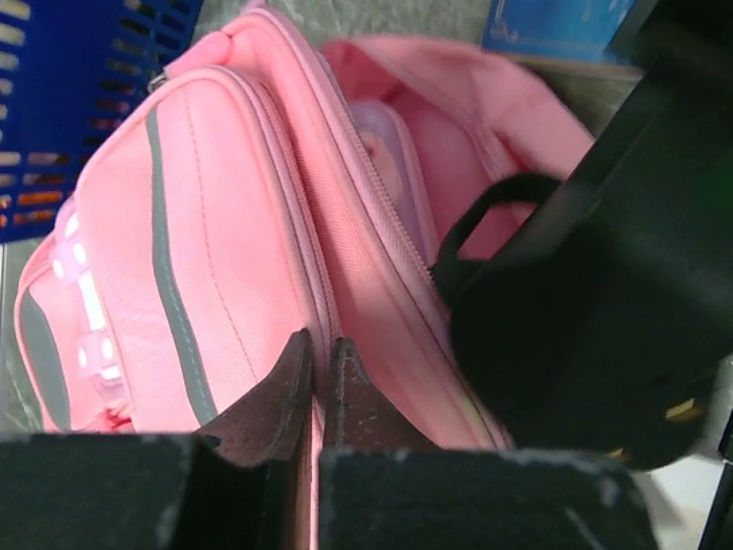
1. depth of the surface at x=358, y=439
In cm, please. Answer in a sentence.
The surface at x=358, y=439 appears at a camera distance of 7.7 cm.
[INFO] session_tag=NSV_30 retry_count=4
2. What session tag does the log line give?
The session tag is NSV_30.
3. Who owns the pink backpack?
Can't tell from the photo.
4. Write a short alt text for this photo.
A dark gripper reaches toward an open pink backpack next to a blue basket.
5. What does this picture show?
A close-up view of a pink backpack with a grey stripe and an open zipped compartment, with dark gripper jaws in front of it and a blue plastic basket in the corner.
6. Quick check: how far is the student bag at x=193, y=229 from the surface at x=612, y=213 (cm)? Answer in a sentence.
The actual distance between the student bag at x=193, y=229 and the surface at x=612, y=213 is close to 13.0 cm.
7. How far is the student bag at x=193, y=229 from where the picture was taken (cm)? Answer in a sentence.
The depth of the student bag at x=193, y=229 is 17.7 cm.
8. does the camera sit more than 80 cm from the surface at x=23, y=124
Nope
